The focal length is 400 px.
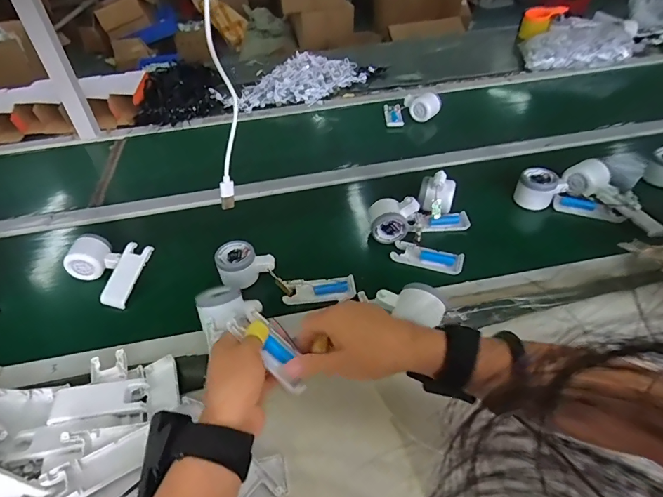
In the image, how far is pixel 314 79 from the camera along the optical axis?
1068mm

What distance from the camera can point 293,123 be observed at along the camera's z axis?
1051 millimetres

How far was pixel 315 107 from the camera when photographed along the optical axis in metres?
1.035

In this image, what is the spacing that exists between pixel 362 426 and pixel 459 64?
1.222 m

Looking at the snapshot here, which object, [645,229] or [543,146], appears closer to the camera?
[645,229]

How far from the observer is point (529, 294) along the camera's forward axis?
568mm

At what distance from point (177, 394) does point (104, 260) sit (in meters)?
0.283

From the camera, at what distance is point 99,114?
3.231ft

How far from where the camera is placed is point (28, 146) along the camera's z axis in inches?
38.31

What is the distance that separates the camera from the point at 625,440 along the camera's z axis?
34.4cm

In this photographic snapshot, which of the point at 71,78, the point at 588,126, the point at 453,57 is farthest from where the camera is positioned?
the point at 588,126

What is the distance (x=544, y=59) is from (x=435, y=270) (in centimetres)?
87.1

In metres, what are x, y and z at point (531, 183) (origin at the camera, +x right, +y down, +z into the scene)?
(0.329, -0.108, 0.681)

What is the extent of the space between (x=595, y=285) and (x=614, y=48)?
33.64 inches

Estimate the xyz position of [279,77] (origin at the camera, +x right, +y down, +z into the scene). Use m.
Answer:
(-0.143, -0.456, 1.051)

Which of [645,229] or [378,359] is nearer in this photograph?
[378,359]

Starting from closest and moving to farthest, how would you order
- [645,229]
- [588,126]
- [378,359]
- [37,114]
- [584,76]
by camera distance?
[378,359] → [645,229] → [37,114] → [584,76] → [588,126]

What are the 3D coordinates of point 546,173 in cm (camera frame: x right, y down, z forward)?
(35.9, -12.7, 69.0)

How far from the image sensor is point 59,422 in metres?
0.411

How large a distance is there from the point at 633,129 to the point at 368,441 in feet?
3.078

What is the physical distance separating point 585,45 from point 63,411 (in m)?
1.388

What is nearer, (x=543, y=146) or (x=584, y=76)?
(x=543, y=146)

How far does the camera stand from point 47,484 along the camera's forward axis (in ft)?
1.146
